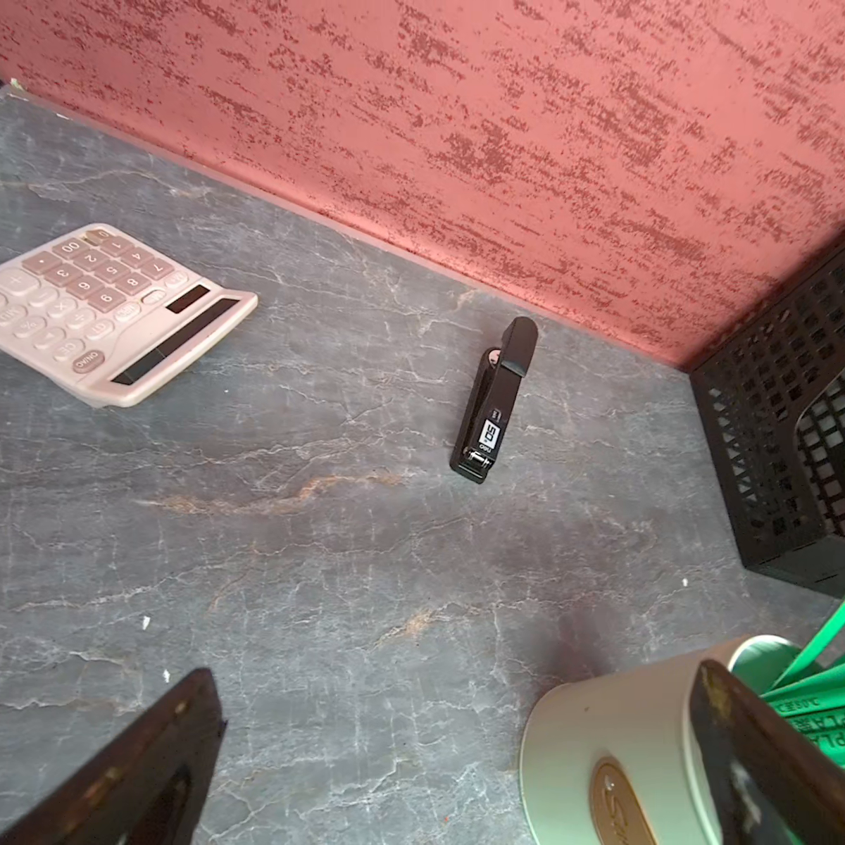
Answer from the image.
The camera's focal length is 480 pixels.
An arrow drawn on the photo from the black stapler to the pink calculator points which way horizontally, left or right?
Left.
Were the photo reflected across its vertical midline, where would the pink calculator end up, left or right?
Right.
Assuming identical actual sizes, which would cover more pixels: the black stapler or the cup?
The cup.
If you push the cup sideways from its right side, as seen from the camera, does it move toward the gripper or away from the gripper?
Toward the gripper.
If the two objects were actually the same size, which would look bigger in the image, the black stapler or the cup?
The cup.
